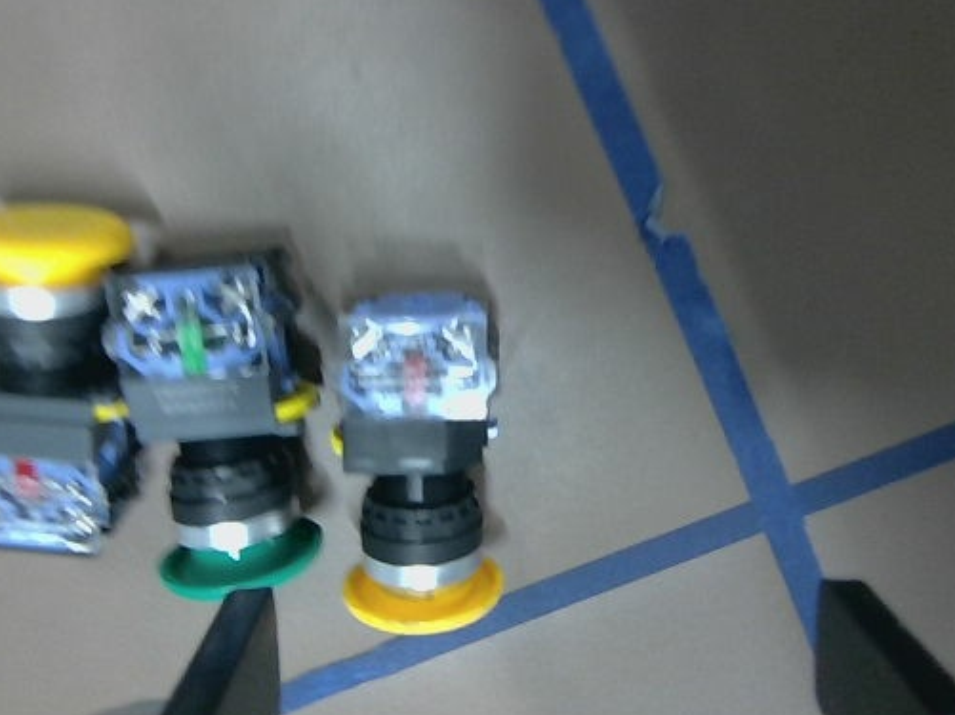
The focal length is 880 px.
Operator: Gripper-to-yellow button near x=39, y=245 alignment offset, please.
(A) left by 10.5 centimeters, down by 6.3 centimeters
(B) right by 10.5 centimeters, up by 6.3 centimeters
(C) left by 10.5 centimeters, up by 6.3 centimeters
(D) right by 10.5 centimeters, down by 6.3 centimeters
Robot: (C)
Operator: What's the depth of the yellow button near x=39, y=245 in this frame?
(A) 19.0 centimeters
(B) 58.4 centimeters
(C) 102.6 centimeters
(D) 33.3 centimeters
Robot: (A)
